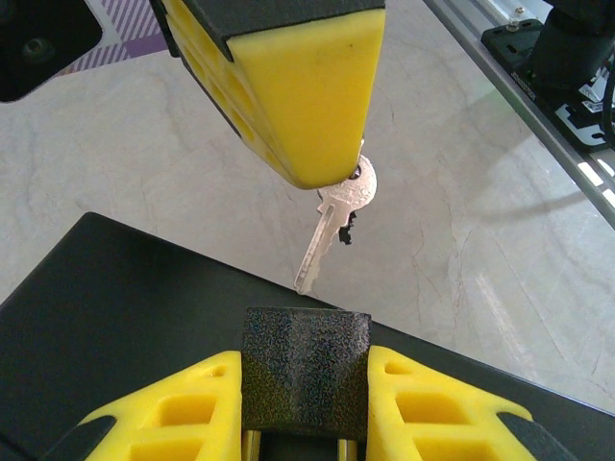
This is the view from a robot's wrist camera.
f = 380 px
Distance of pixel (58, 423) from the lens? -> It's roughly 10.4 cm from the lens.
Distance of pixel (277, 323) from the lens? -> It's roughly 9.0 cm from the lens.
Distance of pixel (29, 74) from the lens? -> It's roughly 11.9 cm from the lens.
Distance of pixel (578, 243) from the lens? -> It's roughly 29.9 cm from the lens.
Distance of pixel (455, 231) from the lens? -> It's roughly 31.7 cm from the lens.
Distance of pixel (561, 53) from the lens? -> It's roughly 35.2 cm from the lens.
